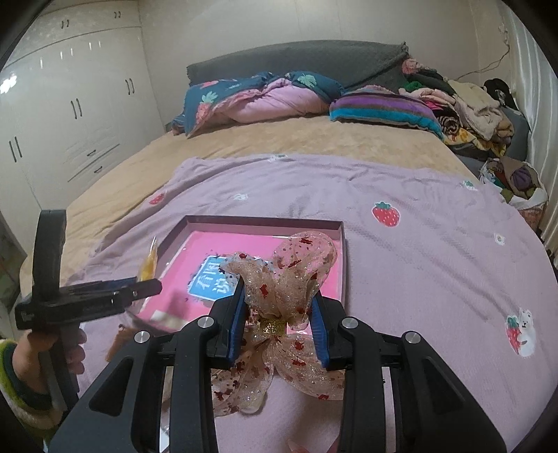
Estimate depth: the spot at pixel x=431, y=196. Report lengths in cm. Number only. 40.2
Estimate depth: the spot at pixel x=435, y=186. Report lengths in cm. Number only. 43.0
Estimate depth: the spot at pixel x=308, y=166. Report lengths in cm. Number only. 55.8
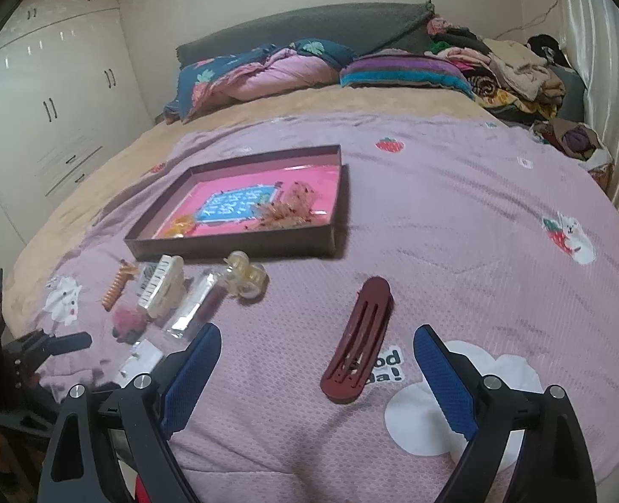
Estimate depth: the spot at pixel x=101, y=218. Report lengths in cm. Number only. 44.8
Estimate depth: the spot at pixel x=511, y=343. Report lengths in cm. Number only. 15.9
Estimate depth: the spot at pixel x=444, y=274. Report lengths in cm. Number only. 22.6
